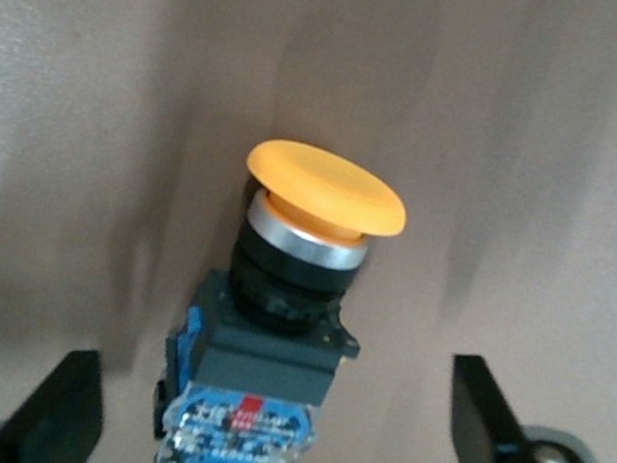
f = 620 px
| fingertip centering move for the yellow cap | right 11 mm, up 53 mm |
